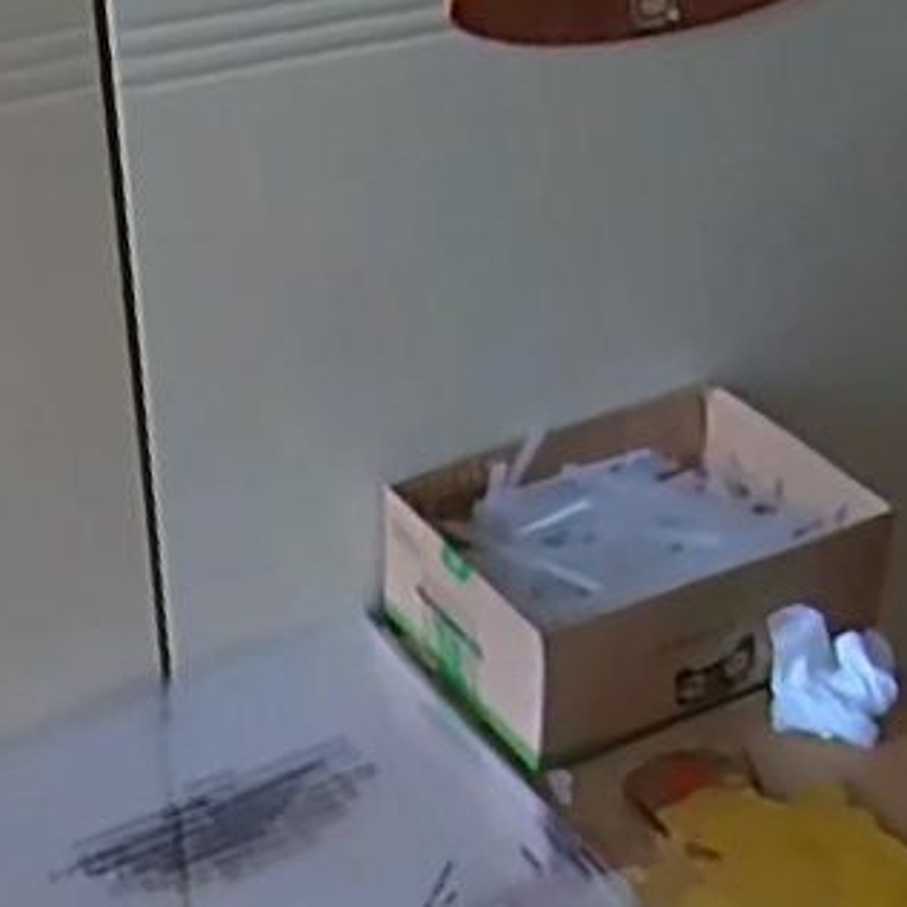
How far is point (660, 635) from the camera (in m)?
0.68
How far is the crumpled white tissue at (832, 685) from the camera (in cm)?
67.3
